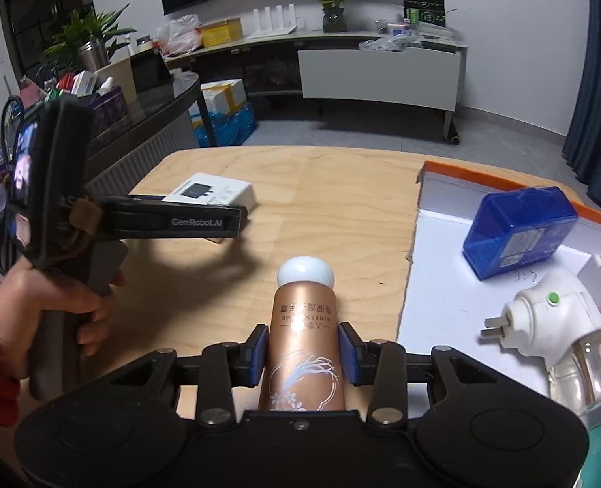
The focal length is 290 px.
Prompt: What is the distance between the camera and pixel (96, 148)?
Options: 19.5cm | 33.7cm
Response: 33.7cm

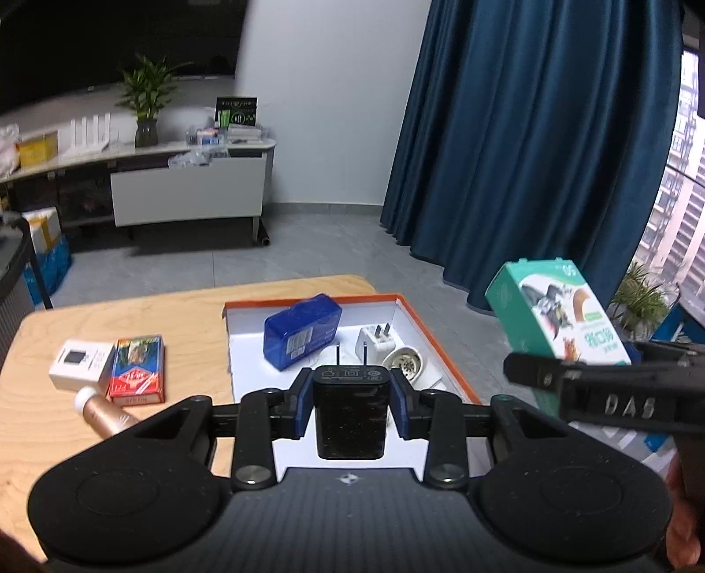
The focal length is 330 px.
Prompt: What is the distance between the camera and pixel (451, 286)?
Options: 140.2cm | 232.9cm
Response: 140.2cm

